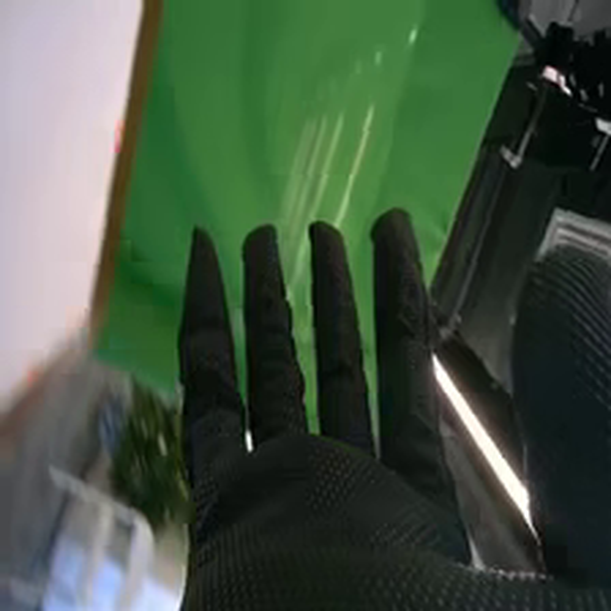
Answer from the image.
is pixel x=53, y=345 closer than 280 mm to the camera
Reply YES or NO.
NO
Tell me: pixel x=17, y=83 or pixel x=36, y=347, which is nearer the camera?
pixel x=17, y=83
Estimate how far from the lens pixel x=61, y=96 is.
263 mm
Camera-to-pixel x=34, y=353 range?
321 mm
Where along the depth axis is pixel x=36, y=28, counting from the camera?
221 mm
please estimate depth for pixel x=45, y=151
258 mm
